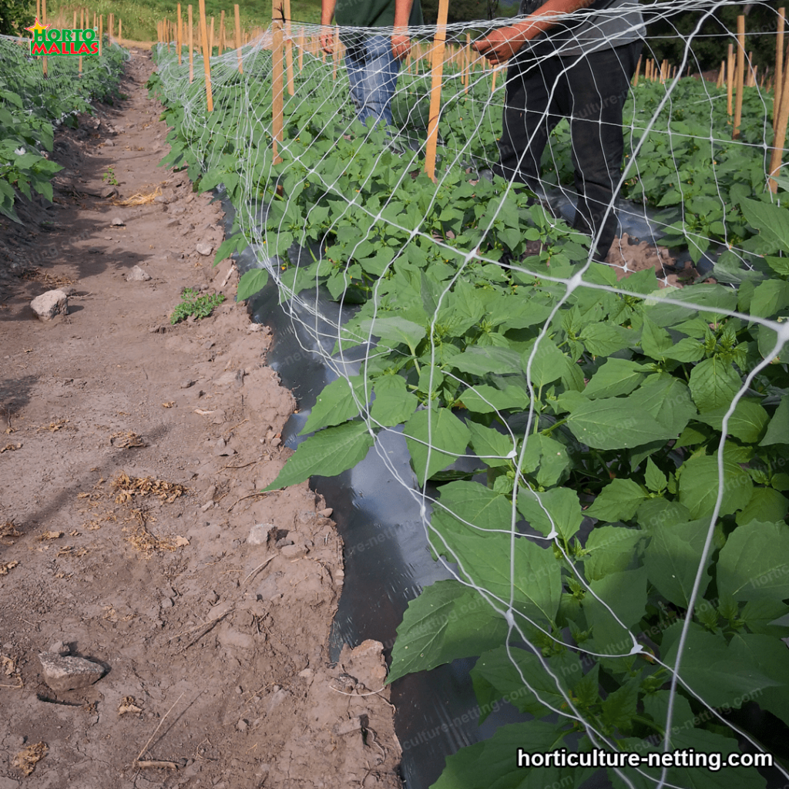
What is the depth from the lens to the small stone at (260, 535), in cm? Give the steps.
Opposite edges: (247, 543), (273, 525)
Real size across the line of sight ≈ 10.4 cm
Apparent size = sqrt((273 - 247)^2 + (543 - 525)^2) = 32 px
Focal length ≈ 600 px
Distance = focal length * real size / apparent size = 600 * 10.4 / 32 = 195.0 cm
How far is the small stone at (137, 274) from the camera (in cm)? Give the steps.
Opposite edges: (126, 278), (151, 278)
Real size across the line of sight ≈ 17.4 cm
Apparent size = 151 - 126 = 25 px
Distance = focal length * real size / apparent size = 600 * 17.4 / 25 = 417.6 cm
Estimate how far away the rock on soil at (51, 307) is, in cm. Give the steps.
Opposite edges: (30, 307), (66, 297)
Real size across the line of sight ≈ 21.9 cm
Apparent size = sqrt((66 - 30)^2 + (307 - 297)^2) = 37 px
Distance = focal length * real size / apparent size = 600 * 21.9 / 37 = 355.1 cm
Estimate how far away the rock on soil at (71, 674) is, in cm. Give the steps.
Opposite edges: (38, 658), (105, 670)
Real size across the line of sight ≈ 17.6 cm
Apparent size = sqrt((105 - 38)^2 + (670 - 658)^2) = 68 px
Distance = focal length * real size / apparent size = 600 * 17.6 / 68 = 155.3 cm
